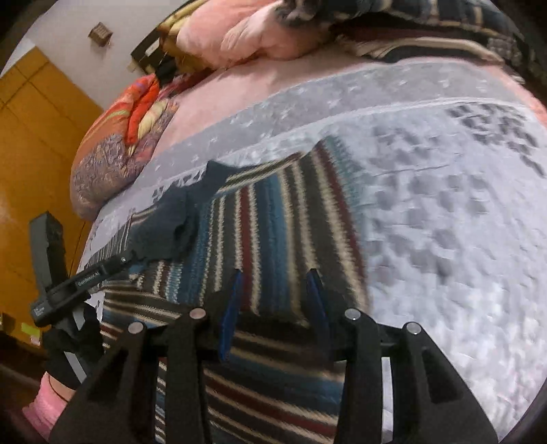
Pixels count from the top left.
In the comparison between the spot at (341, 133) and the spot at (165, 58), the closer to the camera is the spot at (341, 133).
Going straight from the spot at (165, 58) to the spot at (269, 238) covers 155.6 cm.
In this image, the depth of the spot at (181, 112) is roughly 68.2 cm.
From where the picture was taken, the spot at (335, 233) is about 16.2 cm away.
Of the spot at (178, 100) and the spot at (152, 340), the shallower in depth is the spot at (152, 340).
The camera is separated from the spot at (269, 238) by 20.1 cm.
